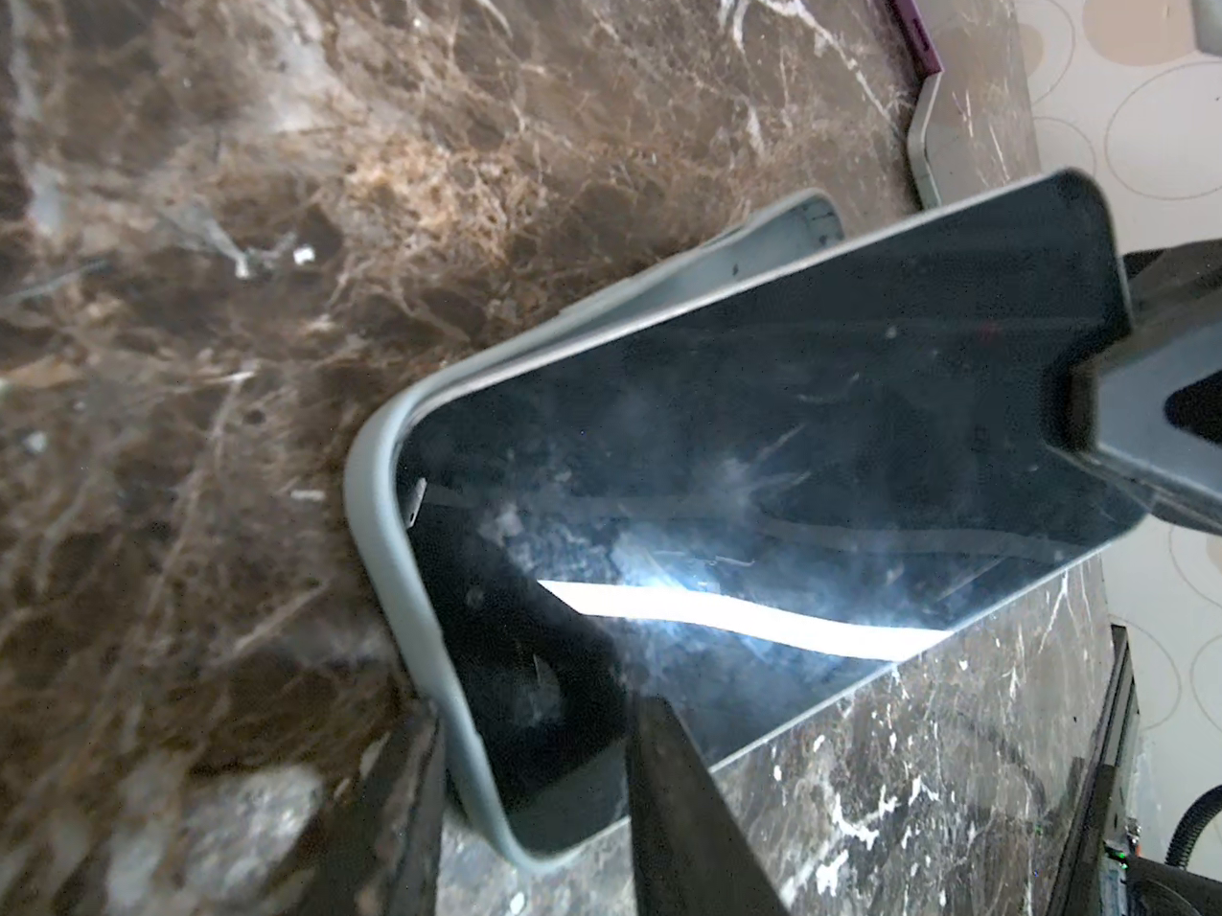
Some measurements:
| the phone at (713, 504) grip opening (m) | 0.071 |
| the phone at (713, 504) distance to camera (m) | 0.106 |
